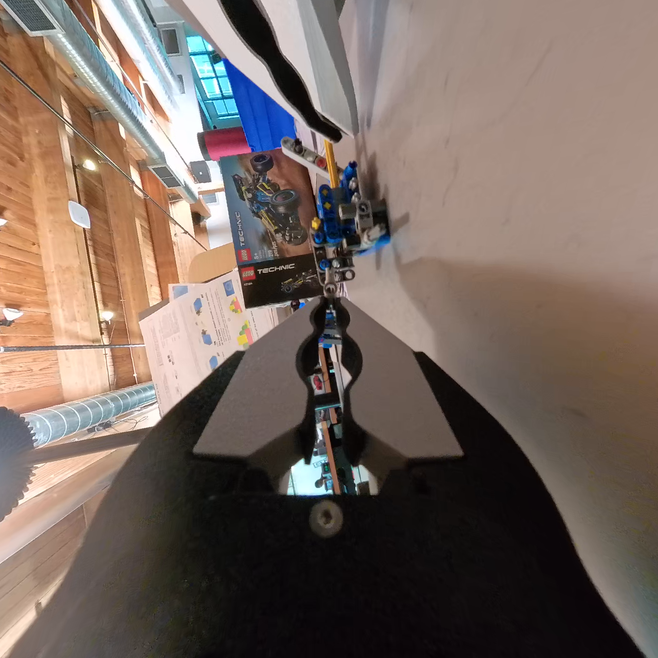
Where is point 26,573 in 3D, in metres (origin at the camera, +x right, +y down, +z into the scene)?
(-2.559, 2.066, 2.335)

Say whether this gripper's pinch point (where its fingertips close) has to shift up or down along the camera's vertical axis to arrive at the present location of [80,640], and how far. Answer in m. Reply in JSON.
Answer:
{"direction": "down", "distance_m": 0.057}

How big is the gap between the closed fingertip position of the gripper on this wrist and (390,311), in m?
0.042

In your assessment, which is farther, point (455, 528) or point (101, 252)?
point (101, 252)

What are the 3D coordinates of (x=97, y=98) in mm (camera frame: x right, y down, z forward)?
(-3490, -3469, 4162)

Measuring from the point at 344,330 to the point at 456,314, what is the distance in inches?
1.65

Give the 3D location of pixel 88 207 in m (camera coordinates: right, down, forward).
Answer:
(-3.361, -1.696, 3.854)

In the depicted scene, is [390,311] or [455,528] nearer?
[455,528]

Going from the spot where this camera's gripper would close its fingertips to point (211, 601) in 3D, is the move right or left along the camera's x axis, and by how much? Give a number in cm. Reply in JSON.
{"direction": "left", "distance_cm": 1.7}

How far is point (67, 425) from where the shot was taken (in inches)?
81.13

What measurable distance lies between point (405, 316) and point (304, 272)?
0.316 m

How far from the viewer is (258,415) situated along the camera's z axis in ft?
0.242

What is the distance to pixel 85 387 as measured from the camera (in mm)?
3002

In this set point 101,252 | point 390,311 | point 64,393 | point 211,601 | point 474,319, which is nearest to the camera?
point 211,601

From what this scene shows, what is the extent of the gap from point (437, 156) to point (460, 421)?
0.084 meters

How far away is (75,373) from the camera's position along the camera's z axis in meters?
2.990

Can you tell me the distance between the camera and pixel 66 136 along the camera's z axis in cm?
322.7

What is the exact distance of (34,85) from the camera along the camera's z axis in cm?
305.6

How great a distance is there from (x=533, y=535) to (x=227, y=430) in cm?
6.8

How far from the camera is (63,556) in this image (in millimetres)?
2677

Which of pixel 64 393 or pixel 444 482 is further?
pixel 64 393

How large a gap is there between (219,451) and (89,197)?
544.9 centimetres

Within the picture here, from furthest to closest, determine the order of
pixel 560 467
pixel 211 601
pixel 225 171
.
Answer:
pixel 225 171 → pixel 560 467 → pixel 211 601

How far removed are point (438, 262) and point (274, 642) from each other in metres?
0.106

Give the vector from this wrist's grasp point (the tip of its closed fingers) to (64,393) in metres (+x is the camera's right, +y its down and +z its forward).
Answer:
(-2.811, 0.706, 2.786)

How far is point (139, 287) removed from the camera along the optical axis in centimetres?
429.2

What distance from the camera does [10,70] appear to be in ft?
7.796
